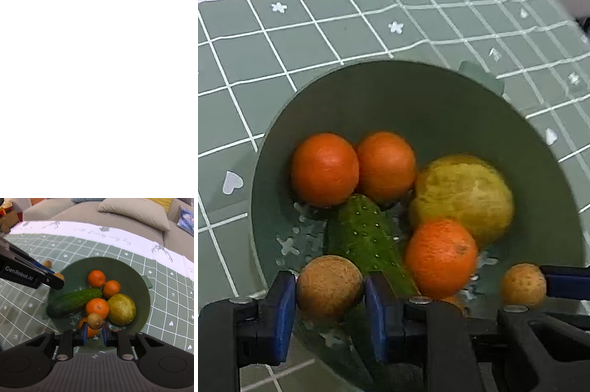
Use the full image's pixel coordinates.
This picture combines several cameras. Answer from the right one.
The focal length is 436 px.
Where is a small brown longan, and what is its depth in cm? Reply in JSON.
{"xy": [329, 287], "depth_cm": 15.0}
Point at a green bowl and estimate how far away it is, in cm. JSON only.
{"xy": [538, 152], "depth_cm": 25.4}
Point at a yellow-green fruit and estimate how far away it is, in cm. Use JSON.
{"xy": [465, 195], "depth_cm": 24.4}
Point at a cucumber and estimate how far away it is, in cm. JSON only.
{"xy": [371, 239], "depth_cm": 22.1}
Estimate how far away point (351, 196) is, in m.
0.26
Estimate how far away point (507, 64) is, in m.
0.40
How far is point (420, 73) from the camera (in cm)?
25.7
